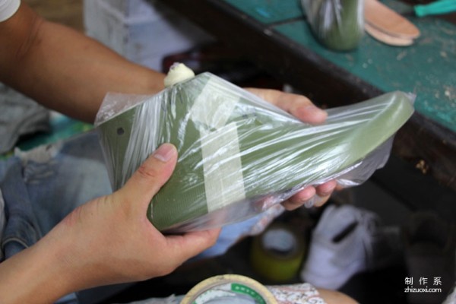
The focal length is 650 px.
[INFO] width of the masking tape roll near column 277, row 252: 8.8 cm
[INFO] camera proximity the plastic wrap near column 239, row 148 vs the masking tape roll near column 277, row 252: the plastic wrap
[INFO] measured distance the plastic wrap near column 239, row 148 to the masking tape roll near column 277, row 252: 44.7 cm
